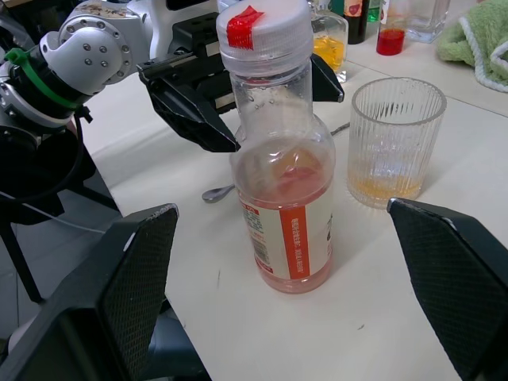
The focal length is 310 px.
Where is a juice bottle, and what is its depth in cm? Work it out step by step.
Position in the image: (282, 166)
Endpoints: (240, 149), (332, 140)
Span in pixels = sqrt((332 - 240)^2 + (149 - 140)^2) = 92 px
Actual span: about 5.0 cm
Depth = focal length * actual span / span in pixels = 310 * 5.0 / 92 = 16.8 cm
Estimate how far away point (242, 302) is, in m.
0.241
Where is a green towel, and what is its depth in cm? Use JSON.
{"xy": [477, 41], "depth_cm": 38.2}
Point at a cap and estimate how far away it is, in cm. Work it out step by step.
Position in the image: (265, 35)
Endpoints: (218, 38), (313, 38)
Span in pixels = 313 - 218 = 95 px
Actual span: about 3.8 cm
Depth = focal length * actual span / span in pixels = 310 * 3.8 / 95 = 12.4 cm
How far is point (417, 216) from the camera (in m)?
0.087
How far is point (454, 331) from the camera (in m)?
0.072
